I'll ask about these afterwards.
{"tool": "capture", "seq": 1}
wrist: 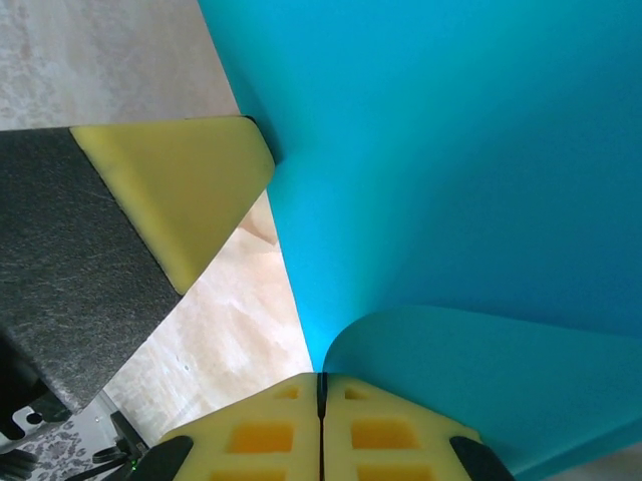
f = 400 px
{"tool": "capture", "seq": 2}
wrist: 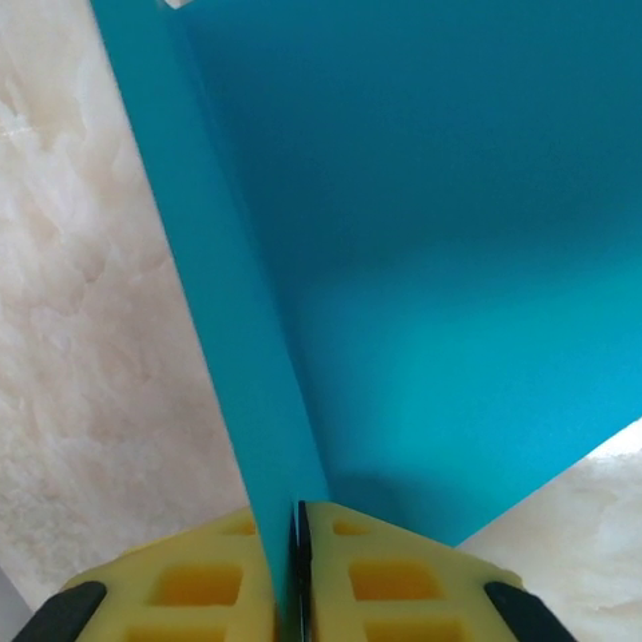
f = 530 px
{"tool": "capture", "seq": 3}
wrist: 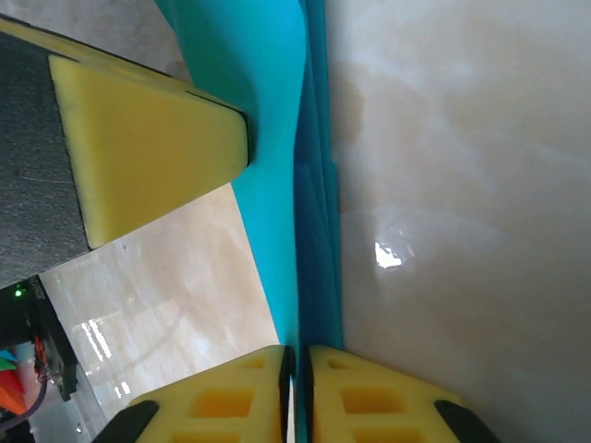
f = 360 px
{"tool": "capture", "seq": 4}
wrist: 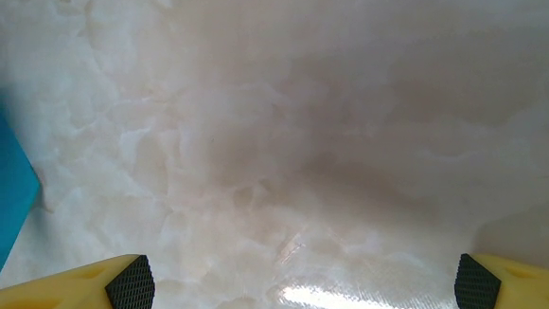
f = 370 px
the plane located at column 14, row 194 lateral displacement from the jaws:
151 millimeters to the left
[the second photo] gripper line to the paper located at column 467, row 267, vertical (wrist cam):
36 millimeters up
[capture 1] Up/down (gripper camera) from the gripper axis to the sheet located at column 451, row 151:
up
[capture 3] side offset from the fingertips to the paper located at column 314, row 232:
3 millimeters to the right
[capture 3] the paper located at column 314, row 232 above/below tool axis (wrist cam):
36 millimeters up
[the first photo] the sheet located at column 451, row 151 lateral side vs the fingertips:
right
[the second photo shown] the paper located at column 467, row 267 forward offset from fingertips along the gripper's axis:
34 millimeters
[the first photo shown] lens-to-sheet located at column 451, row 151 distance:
67 millimeters
